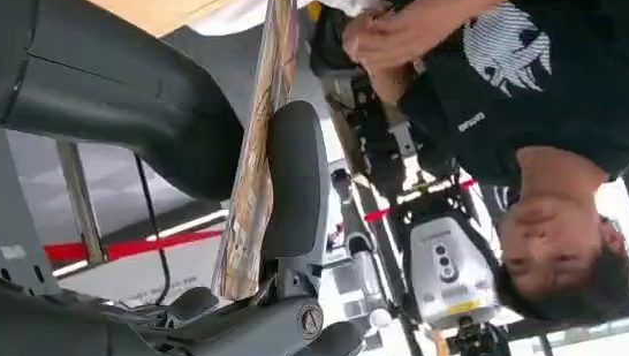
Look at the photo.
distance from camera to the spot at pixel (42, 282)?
45.9 inches.
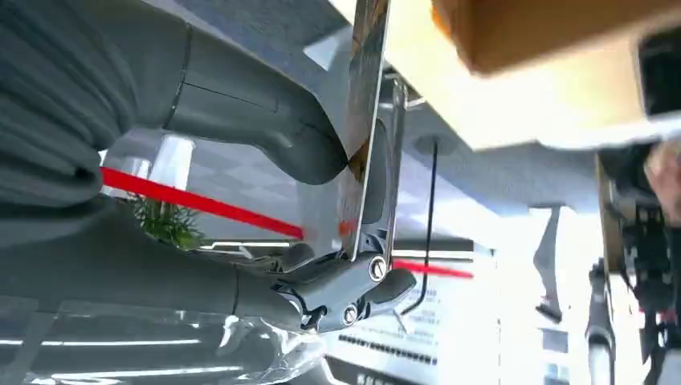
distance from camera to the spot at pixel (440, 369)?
200.6 inches.
